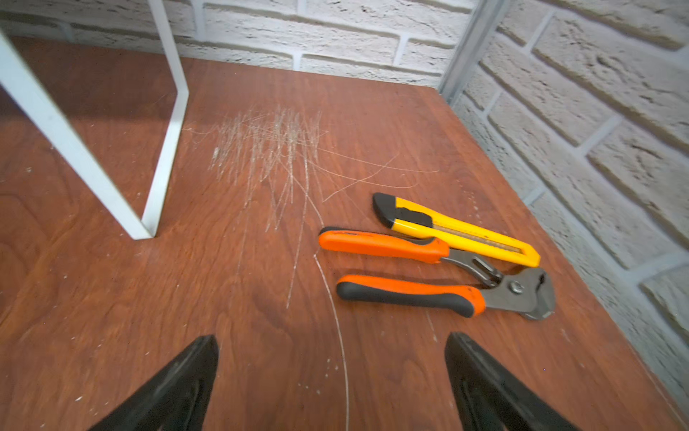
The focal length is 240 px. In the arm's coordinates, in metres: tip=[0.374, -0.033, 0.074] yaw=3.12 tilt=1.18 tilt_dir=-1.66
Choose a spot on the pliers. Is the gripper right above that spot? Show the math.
Pliers: at (522, 292)
Going straight down, the gripper lands at: (315, 377)
Error right in the picture ≈ 0.169 m
Error up in the picture ≈ 0.061 m
Picture right, in the arm's axes = (cos(yaw), sin(yaw)) = (cos(3.12), sin(3.12)) = (-1.000, 0.022)
Picture up, in the arm's axes = (-sin(yaw), cos(yaw)) = (-0.022, -1.000)
Move = error right × picture right + error up × picture up = 0.169 × (-1.000, 0.022) + 0.061 × (-0.022, -1.000) = (-0.170, -0.057) m
Target = tip + move = (0.374, -0.033) + (-0.170, -0.057) = (0.204, -0.090) m
Length of the move = √((-0.170)² + (-0.057)²) = 0.179 m
Lined up (within 0.02 m)? 0.179 ≥ 0.02, so no
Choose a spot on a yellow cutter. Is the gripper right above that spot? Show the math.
Yellow cutter: at (410, 219)
Going straight down, the gripper lands at: (315, 377)
Error right in the picture ≈ 0.078 m
Error up in the picture ≈ 0.114 m
Picture right, in the arm's axes = (cos(yaw), sin(yaw)) = (cos(3.12), sin(3.12)) = (-1.000, 0.022)
Picture up, in the arm's axes = (-sin(yaw), cos(yaw)) = (-0.022, -1.000)
Move = error right × picture right + error up × picture up = 0.078 × (-1.000, 0.022) + 0.114 × (-0.022, -1.000) = (-0.081, -0.112) m
Target = tip + move = (0.374, -0.033) + (-0.081, -0.112) = (0.293, -0.145) m
Length of the move = √((-0.081)² + (-0.112)²) = 0.138 m
Lined up (within 0.02 m)? 0.138 ≥ 0.02, so no
